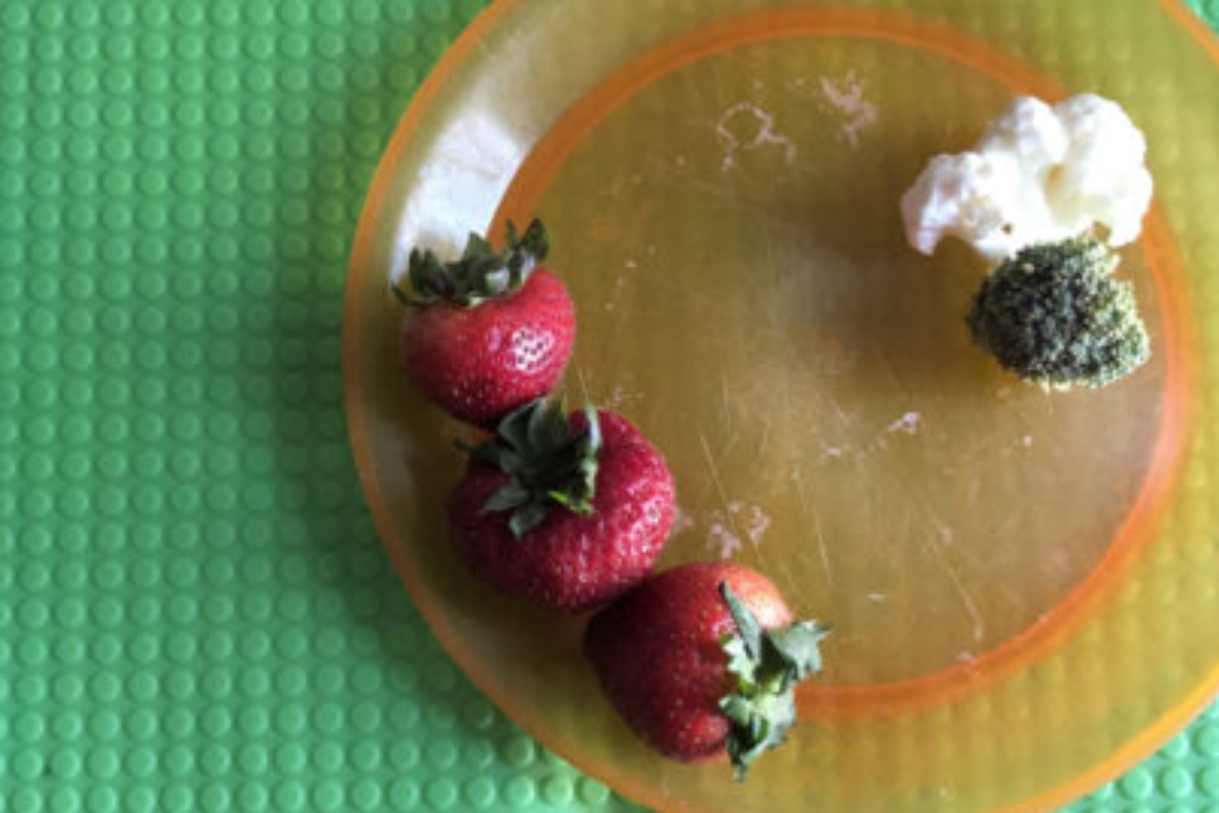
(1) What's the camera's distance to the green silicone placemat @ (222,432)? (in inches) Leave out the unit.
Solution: 17.0
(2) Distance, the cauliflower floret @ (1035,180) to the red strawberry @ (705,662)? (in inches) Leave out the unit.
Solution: 4.6
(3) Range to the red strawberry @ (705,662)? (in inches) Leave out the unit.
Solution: 15.3
